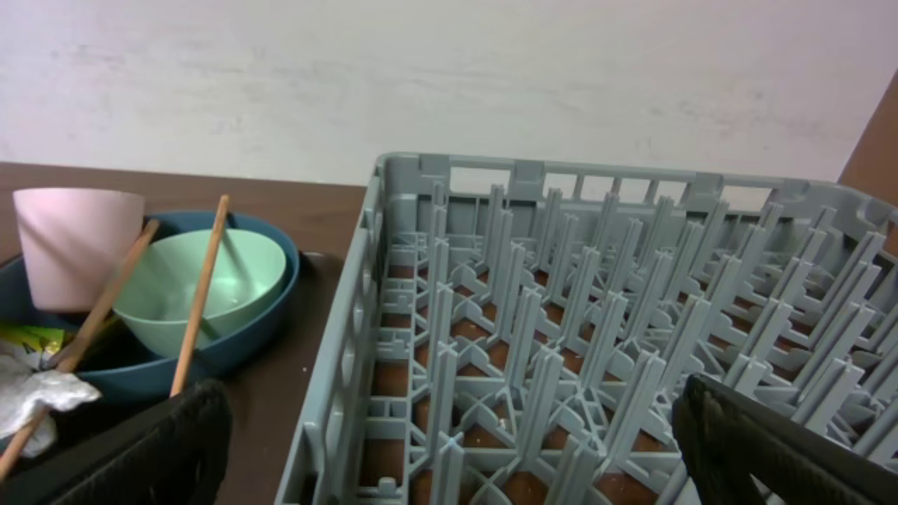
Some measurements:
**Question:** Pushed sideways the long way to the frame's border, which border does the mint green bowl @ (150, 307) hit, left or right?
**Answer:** right

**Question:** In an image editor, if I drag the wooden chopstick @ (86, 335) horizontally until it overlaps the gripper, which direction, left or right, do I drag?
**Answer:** right

